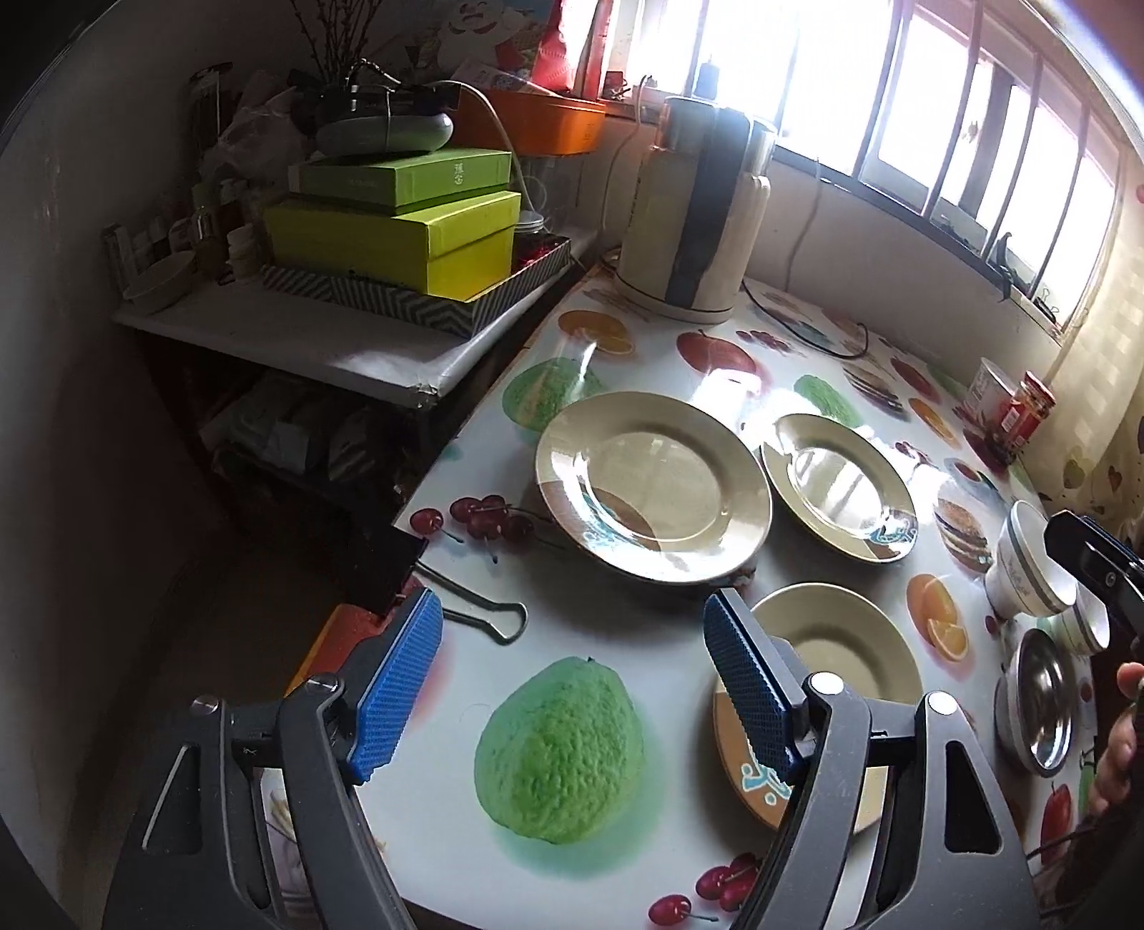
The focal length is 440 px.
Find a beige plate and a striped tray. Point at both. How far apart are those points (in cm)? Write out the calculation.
Beige plate: pixel (645, 479), depth ≈ 26.7 cm
Striped tray: pixel (462, 317), depth ≈ 34.9 cm
Offset across the image ≈ 19.4 cm
Depth offset = 34.9 - 26.7 = 8.2 cm
Distance = √(offset across the image² + depth offset²) = √(19.4² + 8.2²) = 21.1 cm
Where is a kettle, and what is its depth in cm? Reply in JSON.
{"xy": [701, 189], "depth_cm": 28.9}
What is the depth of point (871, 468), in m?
0.304
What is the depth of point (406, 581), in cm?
21.2
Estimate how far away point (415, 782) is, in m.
0.148
